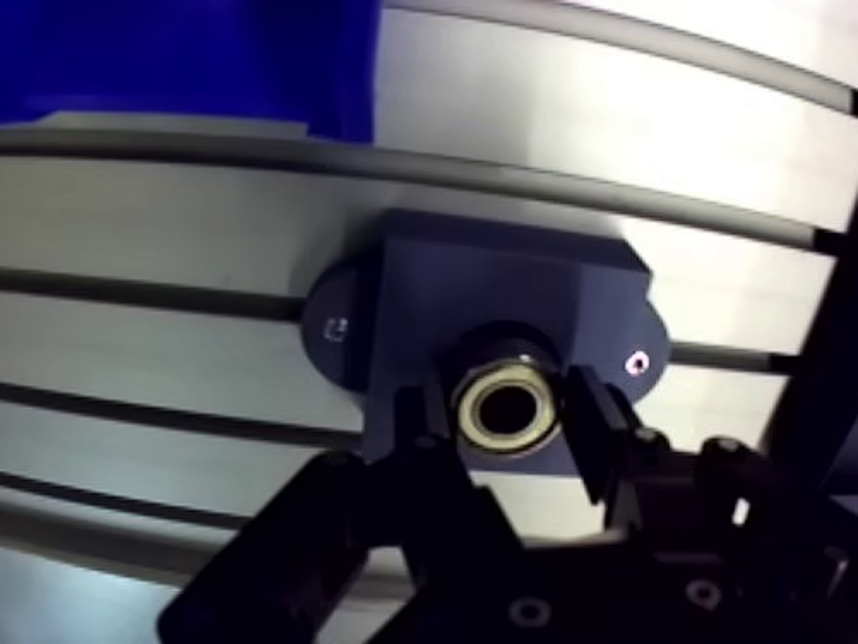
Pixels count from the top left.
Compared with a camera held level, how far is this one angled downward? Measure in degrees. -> 62°.
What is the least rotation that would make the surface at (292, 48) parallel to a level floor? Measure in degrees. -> 64°.
